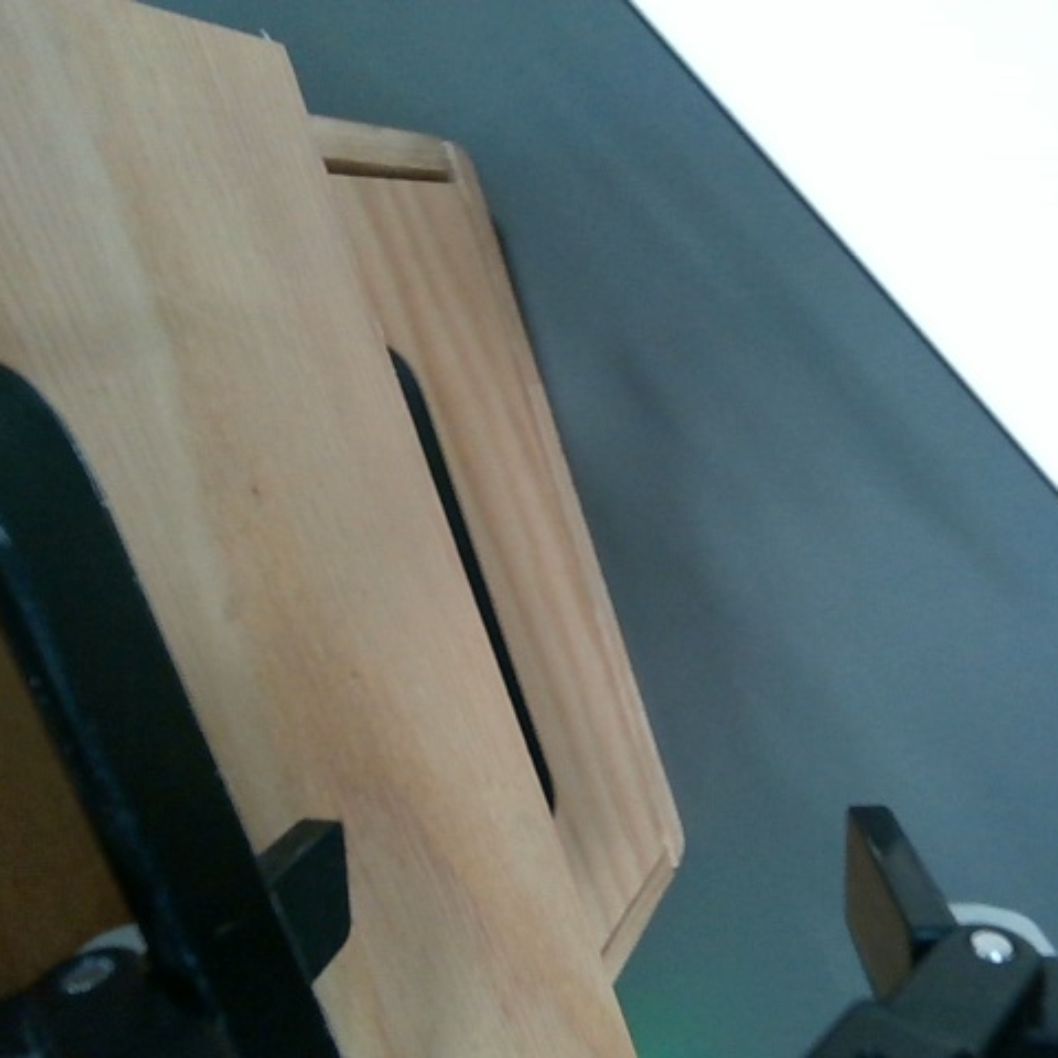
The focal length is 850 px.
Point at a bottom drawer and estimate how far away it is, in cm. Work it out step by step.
Position in the image: (565, 664)
Edges: (383, 129), (657, 904)
Size in the image = sqrt((657 - 383)**2 + (904 - 129)**2) = 822 px
Real size ~ 33.9 cm
Distance = focal length * real size / size in the image = 850 * 33.9 / 822 = 35.1 cm
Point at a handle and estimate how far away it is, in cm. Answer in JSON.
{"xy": [80, 664], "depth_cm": 8.2}
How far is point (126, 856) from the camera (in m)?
0.085
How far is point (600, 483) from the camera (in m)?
0.375
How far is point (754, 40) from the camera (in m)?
0.292
